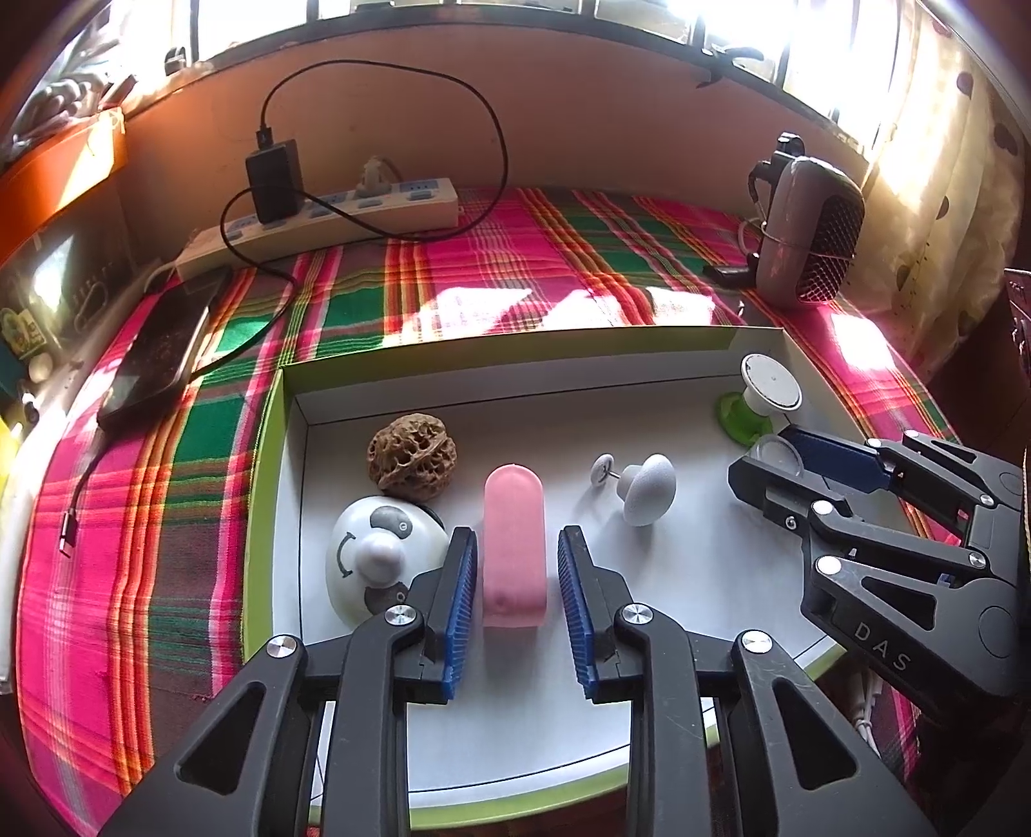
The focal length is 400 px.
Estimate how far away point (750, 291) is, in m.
0.277
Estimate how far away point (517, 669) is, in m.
0.107
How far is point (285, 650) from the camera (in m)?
0.062
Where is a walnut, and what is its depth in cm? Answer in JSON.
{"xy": [413, 454], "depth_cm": 12.0}
